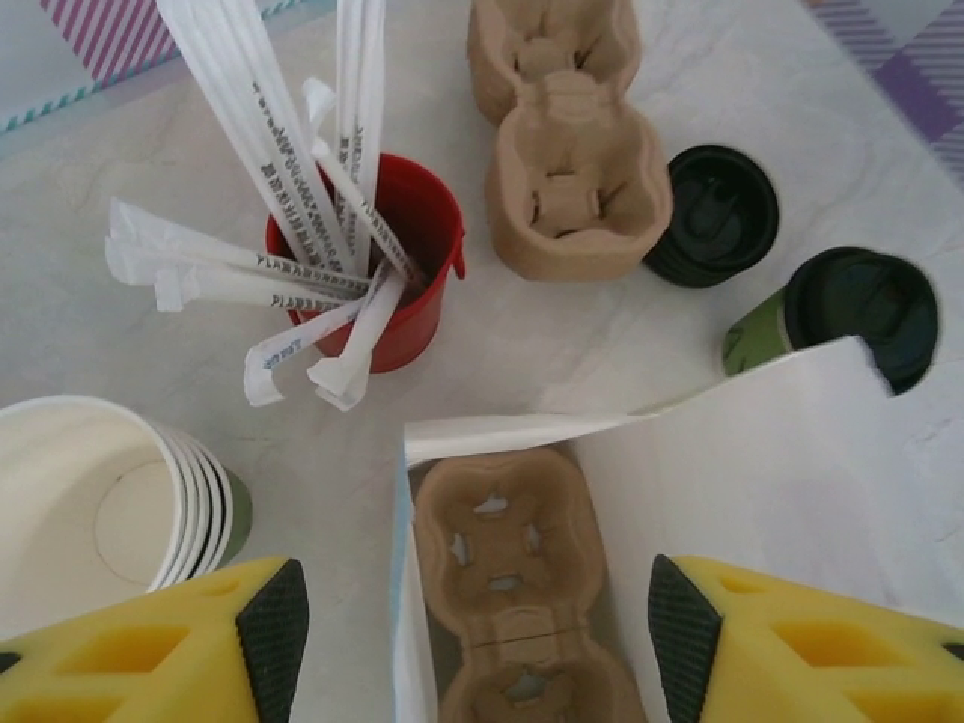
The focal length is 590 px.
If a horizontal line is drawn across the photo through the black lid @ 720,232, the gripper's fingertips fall below it.
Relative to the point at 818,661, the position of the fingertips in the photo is higher.
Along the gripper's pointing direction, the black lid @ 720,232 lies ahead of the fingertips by 34.2 cm.
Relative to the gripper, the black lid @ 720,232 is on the right.
